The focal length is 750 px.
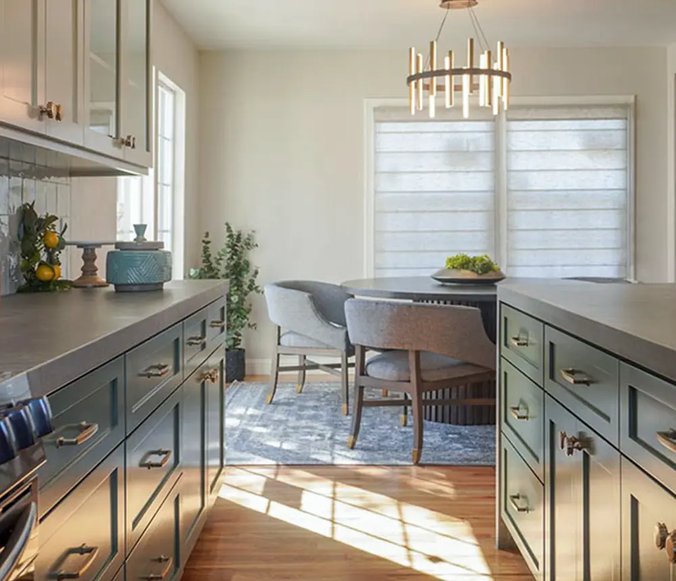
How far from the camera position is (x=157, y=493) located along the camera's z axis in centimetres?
173

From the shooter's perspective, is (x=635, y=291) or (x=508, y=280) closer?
(x=635, y=291)

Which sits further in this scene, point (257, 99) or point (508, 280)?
point (257, 99)

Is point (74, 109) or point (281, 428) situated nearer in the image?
point (74, 109)

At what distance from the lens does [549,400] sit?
1772 mm

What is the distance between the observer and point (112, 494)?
4.55 feet

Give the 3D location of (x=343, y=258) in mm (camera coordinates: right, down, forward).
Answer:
(45, -249, 5832)

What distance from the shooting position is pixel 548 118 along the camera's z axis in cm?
574

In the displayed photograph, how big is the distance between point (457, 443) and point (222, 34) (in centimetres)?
335

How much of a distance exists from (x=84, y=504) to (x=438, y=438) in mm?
2872

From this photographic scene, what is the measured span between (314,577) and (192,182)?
3.87 metres

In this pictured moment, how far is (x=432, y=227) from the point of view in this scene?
229 inches

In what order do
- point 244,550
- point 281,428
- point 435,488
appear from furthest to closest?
point 281,428 → point 435,488 → point 244,550

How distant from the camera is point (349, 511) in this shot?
282 cm

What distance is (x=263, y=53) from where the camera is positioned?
5.78 m

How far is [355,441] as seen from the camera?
3668mm

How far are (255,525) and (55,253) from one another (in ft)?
3.86

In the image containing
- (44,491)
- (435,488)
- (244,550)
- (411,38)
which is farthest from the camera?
(411,38)

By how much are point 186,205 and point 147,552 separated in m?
4.03

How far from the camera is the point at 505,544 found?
96.7 inches

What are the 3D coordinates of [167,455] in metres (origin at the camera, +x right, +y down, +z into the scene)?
(-0.40, 0.39, 1.79)

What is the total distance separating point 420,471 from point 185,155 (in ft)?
10.0

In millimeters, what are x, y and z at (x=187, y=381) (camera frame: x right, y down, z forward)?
(-417, 252, 2086)
